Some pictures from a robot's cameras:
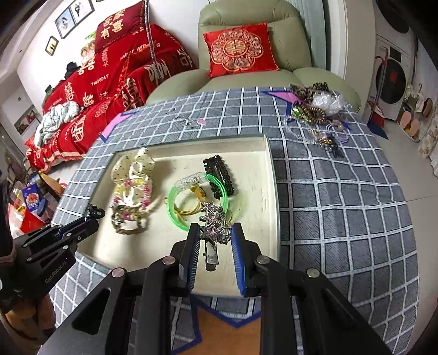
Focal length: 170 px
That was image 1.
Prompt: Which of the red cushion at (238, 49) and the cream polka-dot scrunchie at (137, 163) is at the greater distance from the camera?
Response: The red cushion.

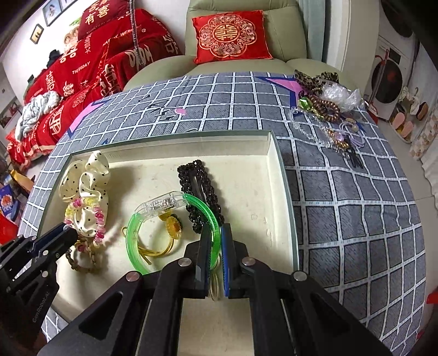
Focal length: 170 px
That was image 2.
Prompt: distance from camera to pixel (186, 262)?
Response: 7.3 cm.

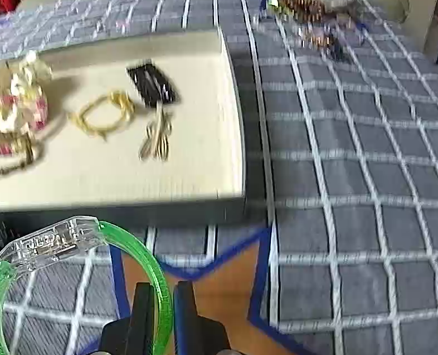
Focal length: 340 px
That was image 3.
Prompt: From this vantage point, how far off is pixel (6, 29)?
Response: 47.3 cm.

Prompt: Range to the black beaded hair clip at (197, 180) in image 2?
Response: 16.4 cm.

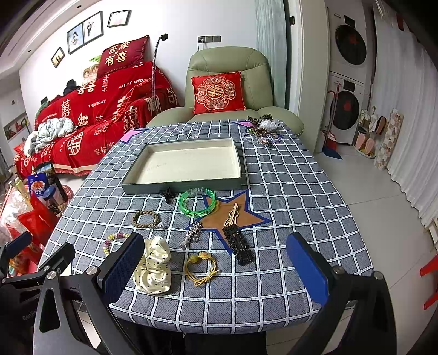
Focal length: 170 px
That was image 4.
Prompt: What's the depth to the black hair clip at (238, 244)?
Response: 27.3 cm.

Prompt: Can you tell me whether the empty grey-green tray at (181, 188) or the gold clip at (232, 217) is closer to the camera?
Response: The gold clip.

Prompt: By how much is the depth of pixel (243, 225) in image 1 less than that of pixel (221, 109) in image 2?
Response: 4.6 cm.

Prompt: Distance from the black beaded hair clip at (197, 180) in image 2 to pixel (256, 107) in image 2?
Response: 15.8 cm.

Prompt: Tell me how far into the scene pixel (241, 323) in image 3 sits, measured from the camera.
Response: 18.3 cm.

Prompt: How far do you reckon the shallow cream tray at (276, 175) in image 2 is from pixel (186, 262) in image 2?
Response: 10.9 cm.

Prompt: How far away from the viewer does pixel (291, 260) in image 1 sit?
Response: 15.9 cm.

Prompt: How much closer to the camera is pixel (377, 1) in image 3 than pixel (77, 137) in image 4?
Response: 73.0 cm.

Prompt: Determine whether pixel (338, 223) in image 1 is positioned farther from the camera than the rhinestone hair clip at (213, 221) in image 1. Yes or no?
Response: Yes.

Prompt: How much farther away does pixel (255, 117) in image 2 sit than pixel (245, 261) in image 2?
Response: 14.7 cm.

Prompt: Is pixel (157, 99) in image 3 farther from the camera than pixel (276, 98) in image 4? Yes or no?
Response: No.

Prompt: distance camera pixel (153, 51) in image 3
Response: 34.0 cm.

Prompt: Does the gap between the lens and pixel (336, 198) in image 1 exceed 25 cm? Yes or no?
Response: No.

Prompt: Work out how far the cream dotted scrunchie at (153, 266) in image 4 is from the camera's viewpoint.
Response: 21.6 cm.

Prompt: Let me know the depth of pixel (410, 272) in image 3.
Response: 19.7 cm.

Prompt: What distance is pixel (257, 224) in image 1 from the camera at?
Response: 19.2 cm.

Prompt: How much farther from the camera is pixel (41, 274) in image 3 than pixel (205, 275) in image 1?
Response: 3.2 cm.

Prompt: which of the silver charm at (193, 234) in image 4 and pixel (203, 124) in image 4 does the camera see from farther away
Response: Pixel (203, 124) in image 4.

